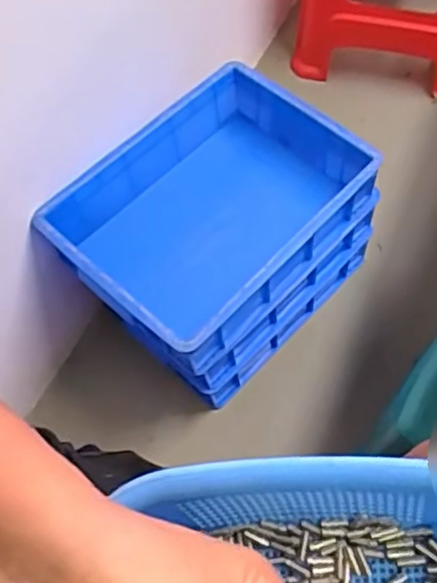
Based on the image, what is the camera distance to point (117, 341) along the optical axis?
116.2 centimetres

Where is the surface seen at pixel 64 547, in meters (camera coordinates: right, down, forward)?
(-0.056, 0.094, 0.244)

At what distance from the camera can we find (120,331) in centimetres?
115.7

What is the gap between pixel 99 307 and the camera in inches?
43.96

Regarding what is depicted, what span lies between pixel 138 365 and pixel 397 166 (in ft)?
2.363

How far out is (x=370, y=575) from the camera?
1.026 feet

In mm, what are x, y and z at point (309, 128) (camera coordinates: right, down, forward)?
(140, -251, 946)

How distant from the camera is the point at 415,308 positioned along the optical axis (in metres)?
1.081

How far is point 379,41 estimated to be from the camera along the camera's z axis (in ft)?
4.156

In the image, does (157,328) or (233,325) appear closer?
(157,328)

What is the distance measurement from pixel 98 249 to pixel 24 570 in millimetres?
752

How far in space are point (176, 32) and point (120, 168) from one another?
343mm

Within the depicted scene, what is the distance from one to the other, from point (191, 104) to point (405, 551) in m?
0.780

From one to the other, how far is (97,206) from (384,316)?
533mm

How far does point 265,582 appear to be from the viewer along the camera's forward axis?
260 mm

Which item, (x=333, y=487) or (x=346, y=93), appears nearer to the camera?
(x=333, y=487)

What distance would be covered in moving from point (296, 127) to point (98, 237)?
346 mm

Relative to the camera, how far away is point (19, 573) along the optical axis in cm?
25.3

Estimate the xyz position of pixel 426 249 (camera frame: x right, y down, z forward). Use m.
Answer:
(0.377, -0.076, 1.102)

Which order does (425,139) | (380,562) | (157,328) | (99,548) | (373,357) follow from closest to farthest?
(99,548)
(380,562)
(157,328)
(373,357)
(425,139)

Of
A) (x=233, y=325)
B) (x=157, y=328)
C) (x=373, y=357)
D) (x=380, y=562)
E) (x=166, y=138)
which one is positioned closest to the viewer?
(x=380, y=562)

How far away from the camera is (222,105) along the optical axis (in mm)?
1017

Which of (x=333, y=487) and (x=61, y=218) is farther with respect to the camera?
(x=61, y=218)
